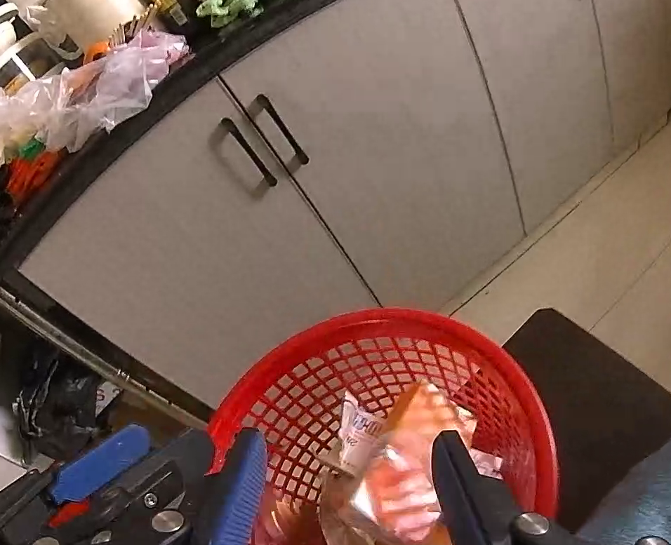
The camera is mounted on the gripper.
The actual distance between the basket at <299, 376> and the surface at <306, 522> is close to 115mm.
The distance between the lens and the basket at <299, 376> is 274mm.
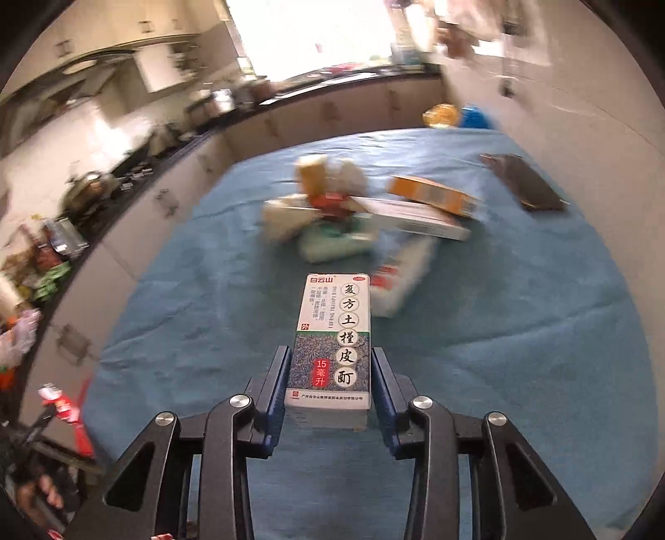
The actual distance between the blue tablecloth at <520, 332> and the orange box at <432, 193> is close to 169mm.
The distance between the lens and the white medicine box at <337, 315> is 115mm.
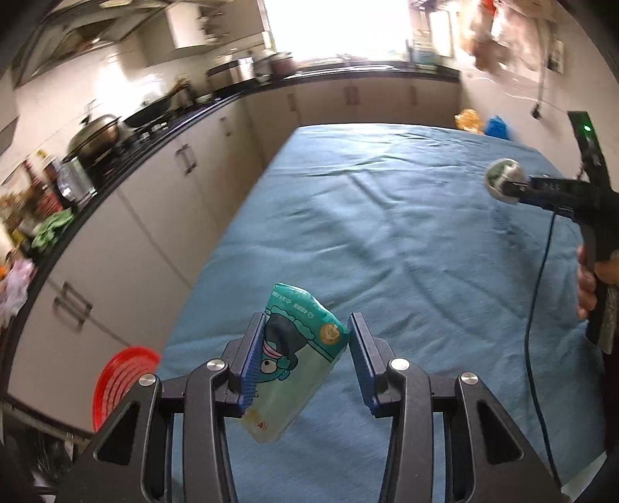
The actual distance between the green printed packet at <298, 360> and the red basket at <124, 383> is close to 393mm.
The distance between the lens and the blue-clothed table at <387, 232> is 257mm.
